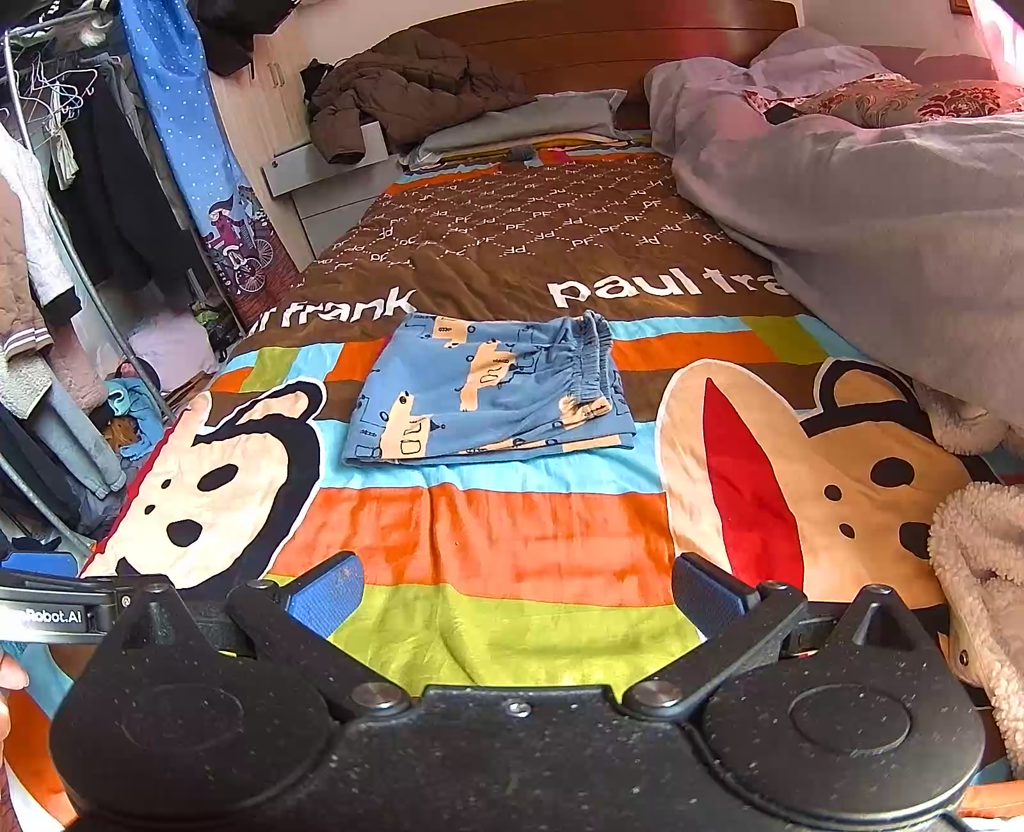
1. Could you estimate how far the folded blue cartoon-print cotton pants is from the camera? Measure in millimeters. Digits only.
399
2. Please, the length of the folded blue cartoon-print cotton pants? Measure in millimeters. Digits only.
224
3. Estimate the real-world distance between the colourful fleece blanket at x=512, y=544 and the folded blue cartoon-print cotton pants at x=489, y=394. Measure in millimeters. Digits only.
139
